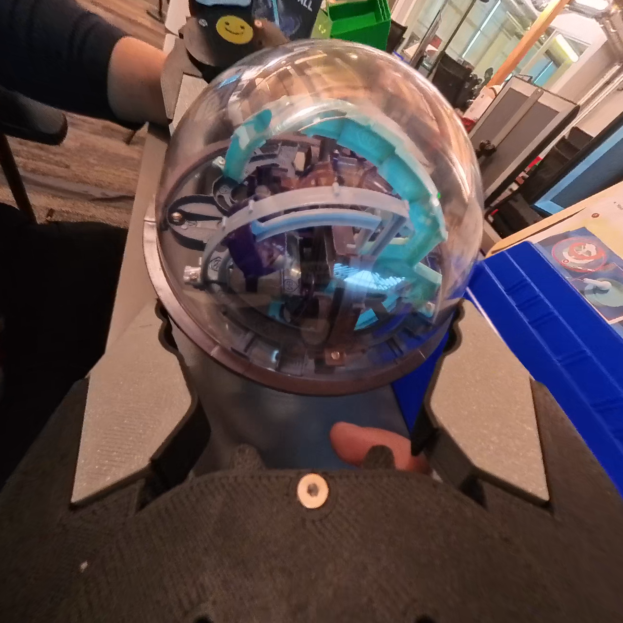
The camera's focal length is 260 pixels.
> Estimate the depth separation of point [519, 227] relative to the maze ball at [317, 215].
149.8 cm
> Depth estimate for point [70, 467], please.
5.7 cm
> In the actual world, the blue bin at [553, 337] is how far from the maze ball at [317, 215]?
33.6 cm
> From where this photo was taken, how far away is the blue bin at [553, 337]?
28.6 cm
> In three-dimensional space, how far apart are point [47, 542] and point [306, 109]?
13.1 cm
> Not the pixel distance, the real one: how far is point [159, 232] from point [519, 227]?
203.9 cm
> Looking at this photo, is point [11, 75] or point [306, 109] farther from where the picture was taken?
Point [11, 75]
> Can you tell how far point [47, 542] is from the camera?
4.6 cm
